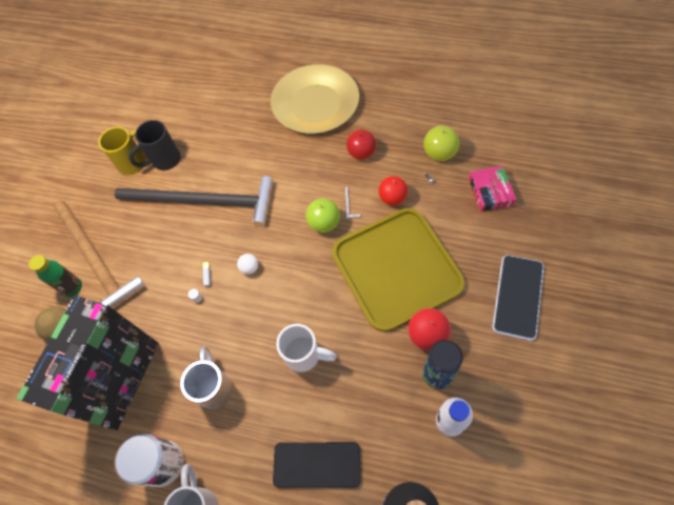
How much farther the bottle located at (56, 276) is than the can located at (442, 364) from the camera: 175 mm.
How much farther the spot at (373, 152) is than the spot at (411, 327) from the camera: 199 mm.
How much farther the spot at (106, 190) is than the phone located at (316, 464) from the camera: 287 mm.
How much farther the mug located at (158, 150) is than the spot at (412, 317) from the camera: 176 mm.
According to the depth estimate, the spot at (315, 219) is 1029 mm from the camera.
